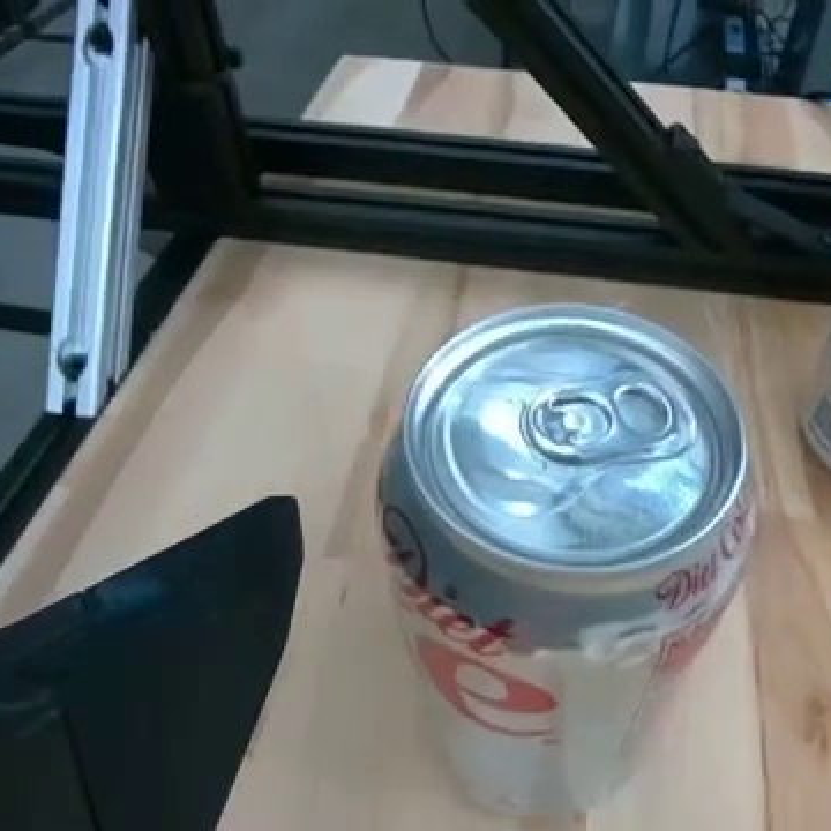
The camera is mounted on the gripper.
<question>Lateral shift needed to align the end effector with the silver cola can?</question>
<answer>Left by 5 mm</answer>
